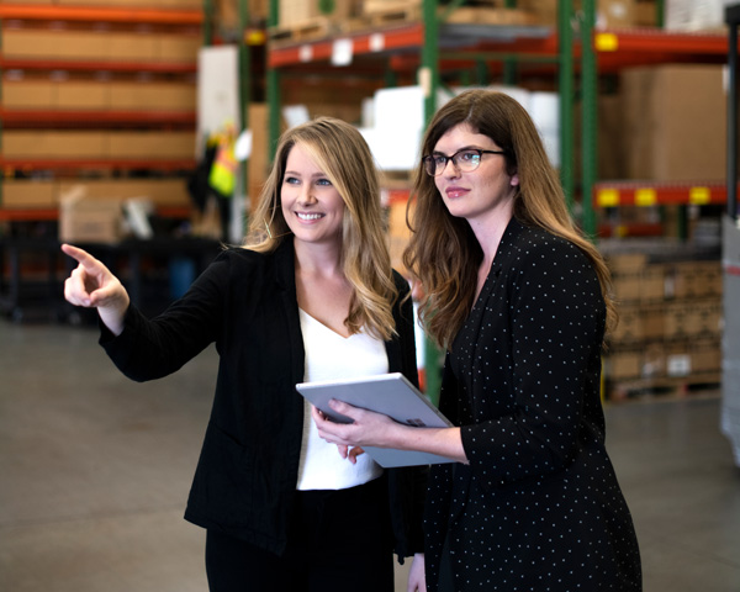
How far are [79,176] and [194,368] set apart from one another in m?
5.07

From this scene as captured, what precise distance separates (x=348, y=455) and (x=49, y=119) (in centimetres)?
1089

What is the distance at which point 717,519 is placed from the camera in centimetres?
451

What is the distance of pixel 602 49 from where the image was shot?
21.0ft

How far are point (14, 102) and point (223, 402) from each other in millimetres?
10627

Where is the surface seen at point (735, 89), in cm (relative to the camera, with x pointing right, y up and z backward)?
(182, 103, -519)

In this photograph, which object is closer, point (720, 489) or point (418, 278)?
point (418, 278)

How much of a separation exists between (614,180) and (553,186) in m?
5.32

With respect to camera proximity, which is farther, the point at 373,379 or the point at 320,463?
the point at 320,463

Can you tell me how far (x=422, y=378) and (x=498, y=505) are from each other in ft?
15.9

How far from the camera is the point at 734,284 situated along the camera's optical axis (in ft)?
16.9

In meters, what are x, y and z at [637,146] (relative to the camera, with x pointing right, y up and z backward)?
(1.76, 0.99, -6.86)

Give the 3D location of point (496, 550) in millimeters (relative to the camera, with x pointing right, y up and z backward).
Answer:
(227, -457, -1865)

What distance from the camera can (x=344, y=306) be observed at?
2.30m

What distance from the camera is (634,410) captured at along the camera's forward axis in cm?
650

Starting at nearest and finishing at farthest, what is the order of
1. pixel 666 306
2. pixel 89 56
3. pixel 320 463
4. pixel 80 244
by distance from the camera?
pixel 320 463 < pixel 666 306 < pixel 80 244 < pixel 89 56

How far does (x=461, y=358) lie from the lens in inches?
76.7

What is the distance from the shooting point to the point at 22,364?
8062mm

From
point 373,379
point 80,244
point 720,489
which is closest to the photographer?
point 373,379

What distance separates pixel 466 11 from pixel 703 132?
5.73 ft

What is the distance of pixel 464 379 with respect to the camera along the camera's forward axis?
1.95m

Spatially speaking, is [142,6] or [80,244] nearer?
[80,244]

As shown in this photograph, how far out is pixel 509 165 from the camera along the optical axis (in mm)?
1941
